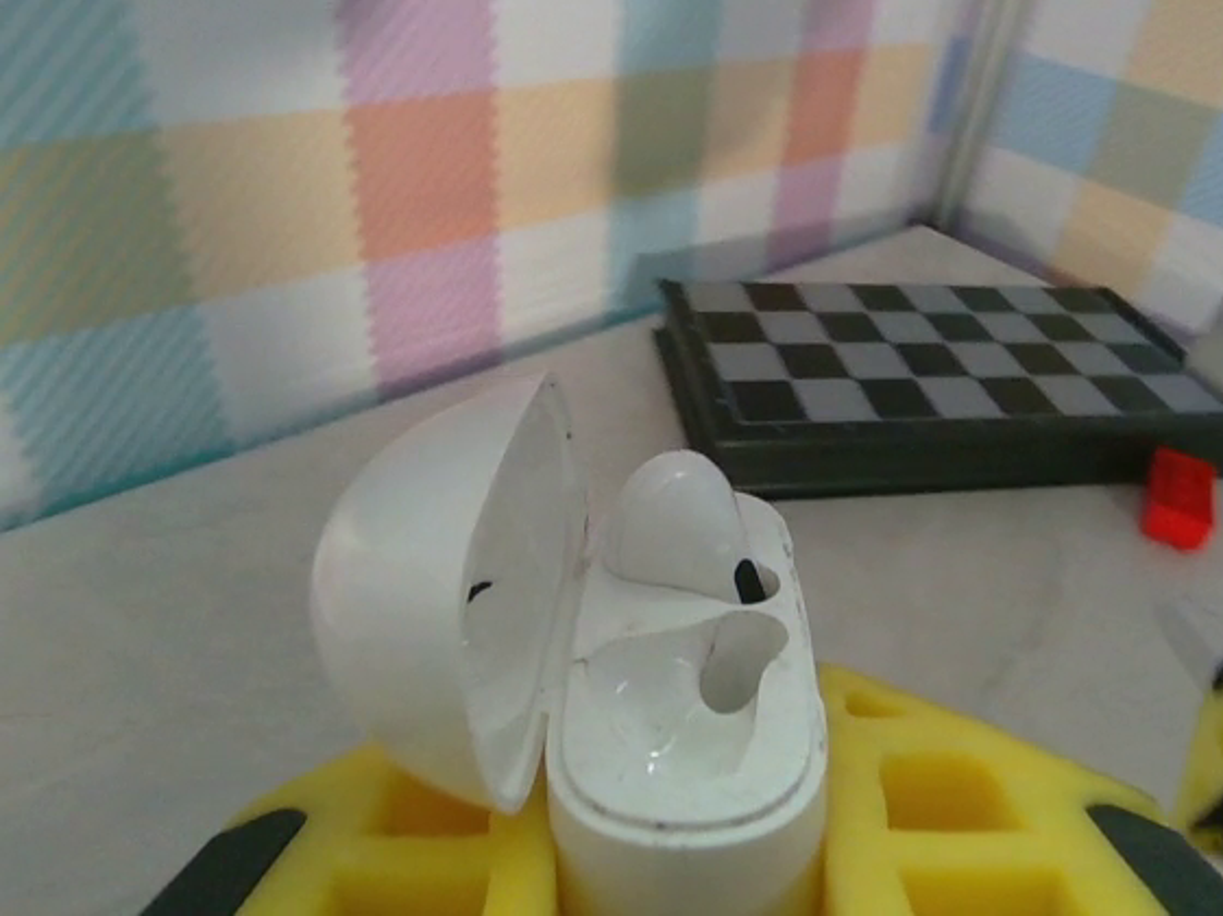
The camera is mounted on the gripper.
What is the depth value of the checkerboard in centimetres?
51.6
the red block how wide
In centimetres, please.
3.8
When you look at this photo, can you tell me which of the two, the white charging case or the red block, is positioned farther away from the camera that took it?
red block
